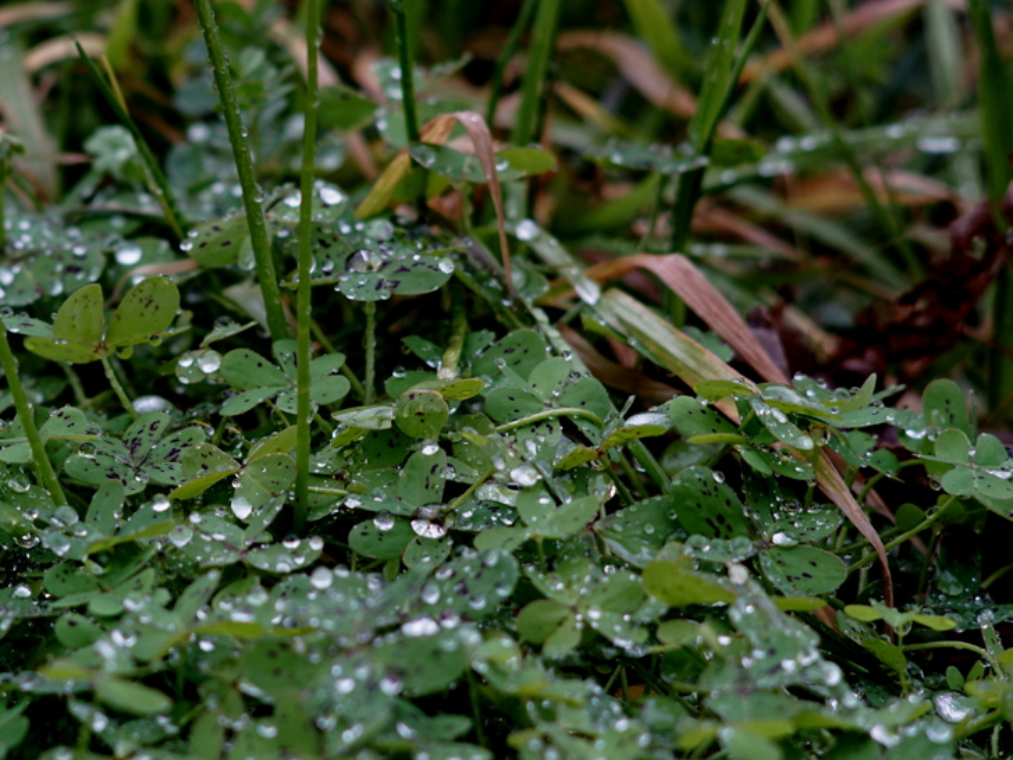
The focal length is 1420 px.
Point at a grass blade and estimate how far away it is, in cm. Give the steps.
Pixel: (137, 139)
Endpoints: (75, 41), (184, 234)
Apparent size = √((184 − 75)² + (234 − 41)²) = 222 px
Real size ≈ 4.6 cm
Depth = focal length × real size ÷ apparent size = 1420 × 4.6 ÷ 222 = 29.4 cm
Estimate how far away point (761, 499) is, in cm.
25.2
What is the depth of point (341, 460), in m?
0.26
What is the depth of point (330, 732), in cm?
20.8
